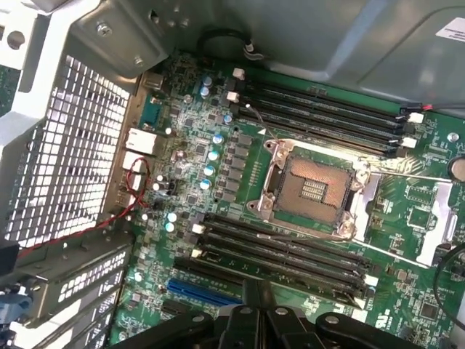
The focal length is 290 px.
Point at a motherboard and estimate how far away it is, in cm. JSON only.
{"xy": [317, 189], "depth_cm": 25.0}
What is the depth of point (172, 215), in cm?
25.4
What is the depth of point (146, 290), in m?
0.27
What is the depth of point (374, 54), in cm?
18.1
